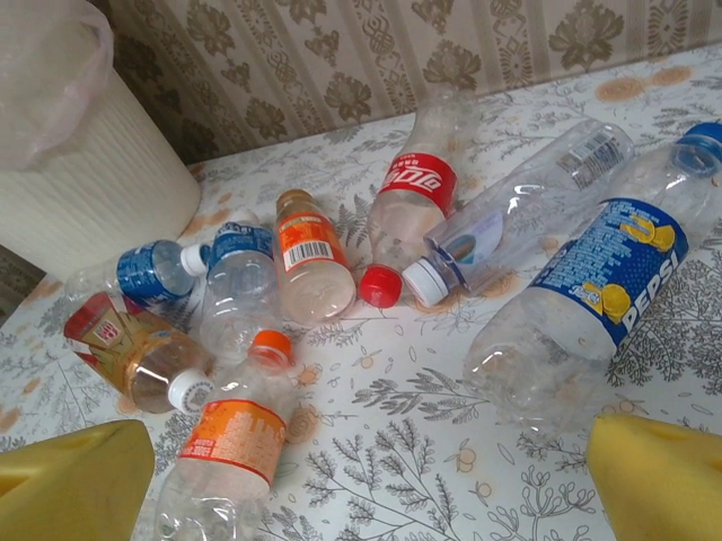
Does the surface at (426, 349) appear closer to the camera than the surface at (55, 327) in this picture? Answer yes or no.
yes
Does the surface at (440, 260) appear closer to the camera than the surface at (235, 269) in this picture? Answer yes or no.
yes
Does the surface at (134, 60) appear closer to the camera than the surface at (588, 109) in this picture? Answer yes or no.
no
Could you check if the surface at (593, 129) is closer to the camera than 0.2m? Answer yes or no.
no
